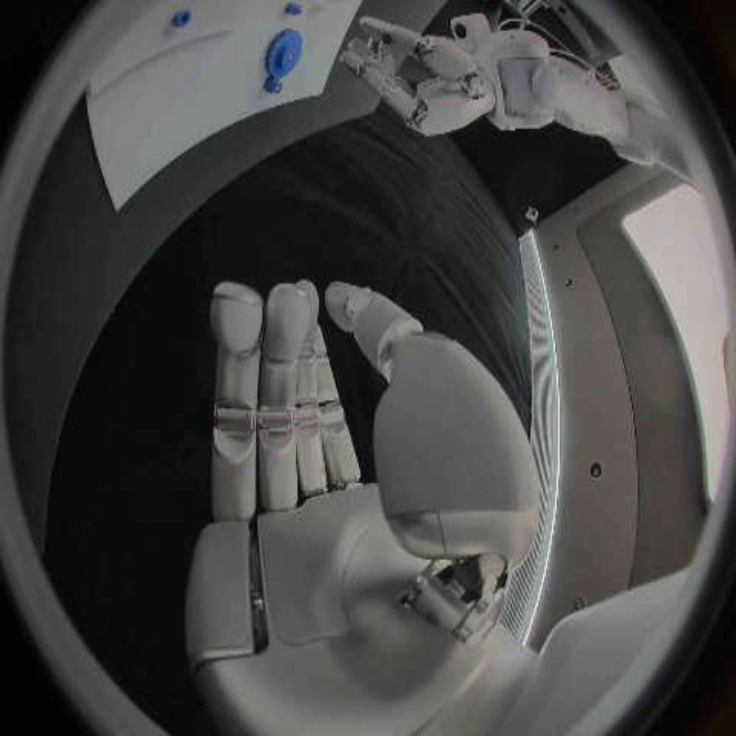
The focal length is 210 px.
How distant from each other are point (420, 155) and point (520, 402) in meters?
1.703

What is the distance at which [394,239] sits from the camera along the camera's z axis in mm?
873

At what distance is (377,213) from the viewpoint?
2.786 ft

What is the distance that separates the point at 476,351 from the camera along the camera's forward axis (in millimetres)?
1042

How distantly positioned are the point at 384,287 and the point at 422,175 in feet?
3.102

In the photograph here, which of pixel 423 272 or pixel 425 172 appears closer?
pixel 423 272

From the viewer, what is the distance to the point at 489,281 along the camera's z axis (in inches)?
52.25

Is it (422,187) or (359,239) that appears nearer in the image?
(359,239)

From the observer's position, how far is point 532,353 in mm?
1625

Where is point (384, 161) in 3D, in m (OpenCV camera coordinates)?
(0.131, -0.959, 0.966)

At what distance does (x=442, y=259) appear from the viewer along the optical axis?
1.041m

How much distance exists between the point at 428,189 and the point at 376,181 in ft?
1.613

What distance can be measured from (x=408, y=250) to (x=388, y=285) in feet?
0.787

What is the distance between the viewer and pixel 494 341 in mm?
1196

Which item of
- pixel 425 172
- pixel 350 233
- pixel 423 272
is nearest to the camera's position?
pixel 350 233

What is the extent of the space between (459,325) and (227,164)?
107.5cm

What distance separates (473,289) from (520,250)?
1.891 metres

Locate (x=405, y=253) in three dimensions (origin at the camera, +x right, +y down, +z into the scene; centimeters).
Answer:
(20.6, -42.5, 89.3)

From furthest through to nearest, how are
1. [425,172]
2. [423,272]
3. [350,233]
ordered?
1. [425,172]
2. [423,272]
3. [350,233]

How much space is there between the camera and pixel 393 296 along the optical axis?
80.8 centimetres

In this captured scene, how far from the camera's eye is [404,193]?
987mm

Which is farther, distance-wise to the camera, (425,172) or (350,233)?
(425,172)

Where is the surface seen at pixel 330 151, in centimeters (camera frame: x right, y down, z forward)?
(-15.0, -83.4, 77.3)
